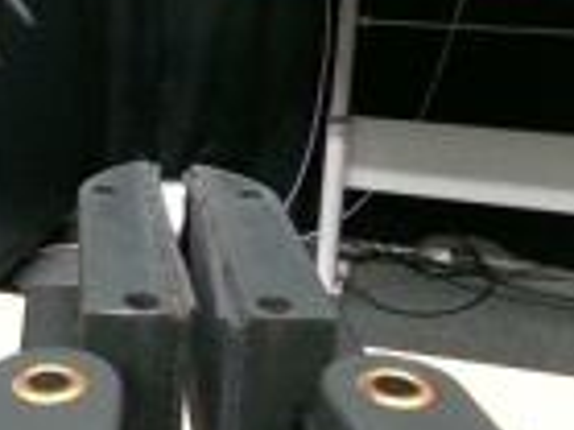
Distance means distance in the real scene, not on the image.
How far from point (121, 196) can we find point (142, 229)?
0.042ft

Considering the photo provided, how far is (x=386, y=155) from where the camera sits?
177.1 centimetres

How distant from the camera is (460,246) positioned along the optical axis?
208.2 cm

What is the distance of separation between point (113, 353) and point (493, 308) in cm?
184.3

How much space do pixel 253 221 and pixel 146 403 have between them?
2.5 centimetres

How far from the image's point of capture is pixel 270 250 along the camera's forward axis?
9.0 centimetres

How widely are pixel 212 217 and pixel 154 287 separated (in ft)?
0.057

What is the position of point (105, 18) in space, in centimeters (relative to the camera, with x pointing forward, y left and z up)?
(201.0, 41.5, 45.0)

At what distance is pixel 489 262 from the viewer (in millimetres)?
2053

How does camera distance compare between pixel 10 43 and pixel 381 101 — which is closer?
pixel 10 43

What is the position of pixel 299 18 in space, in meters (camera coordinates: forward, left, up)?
(1.920, -0.019, 0.413)

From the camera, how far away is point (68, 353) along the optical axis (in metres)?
0.073

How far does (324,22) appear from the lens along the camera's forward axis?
1.910 meters

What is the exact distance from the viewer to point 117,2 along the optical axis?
2000 millimetres

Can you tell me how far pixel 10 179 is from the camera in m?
1.688

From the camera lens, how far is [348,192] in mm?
1918

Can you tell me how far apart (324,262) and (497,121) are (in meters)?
0.449

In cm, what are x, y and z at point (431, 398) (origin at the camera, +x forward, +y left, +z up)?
(7.4, -1.1, -1.4)

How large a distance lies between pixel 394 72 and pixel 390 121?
174 millimetres
